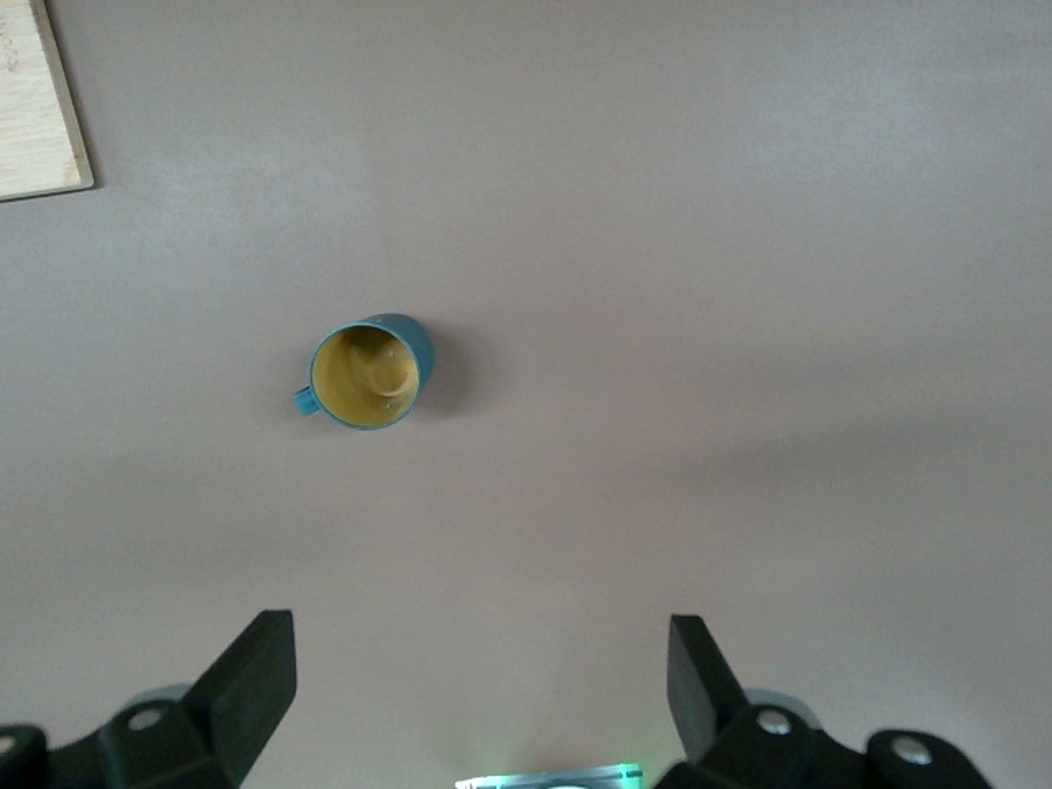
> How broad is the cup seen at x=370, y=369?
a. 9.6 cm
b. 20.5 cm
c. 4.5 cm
a.
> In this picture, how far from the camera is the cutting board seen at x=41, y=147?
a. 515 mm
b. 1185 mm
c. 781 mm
a.
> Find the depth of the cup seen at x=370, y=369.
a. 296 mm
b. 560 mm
b.
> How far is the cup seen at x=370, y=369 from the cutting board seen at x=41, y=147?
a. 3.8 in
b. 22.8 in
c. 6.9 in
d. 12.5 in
d.
